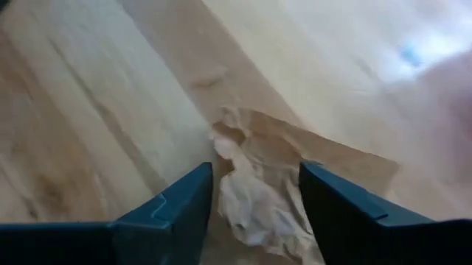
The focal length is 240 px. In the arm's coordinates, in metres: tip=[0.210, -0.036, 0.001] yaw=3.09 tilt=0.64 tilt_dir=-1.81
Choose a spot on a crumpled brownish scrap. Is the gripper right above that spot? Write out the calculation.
Crumpled brownish scrap: pixel (254, 199)
Going straight down, the gripper lands at: (251, 176)
Gap right in the image ≈ 0.002 m
Gap up in the image ≈ -0.011 m
Image right, in the arm's axes = (cos(yaw), sin(yaw)) = (cos(3.09), sin(3.09)) = (-0.999, 0.052)
Image up, in the arm's axes = (-sin(yaw), cos(yaw)) = (-0.052, -0.999)
Move = gap right × image right + gap up × image up = 0.002 × (-0.999, 0.052) + (-0.011) × (-0.052, -0.999) = (-0.001, 0.011) m
Target = tip + move = (0.210, -0.036) + (-0.001, 0.011) = (0.209, -0.025) m
Distance to move = √((-0.001)² + 0.011²) = 0.011 m
Lined up (within 0.02 m)? 0.011 < 0.02, so yes
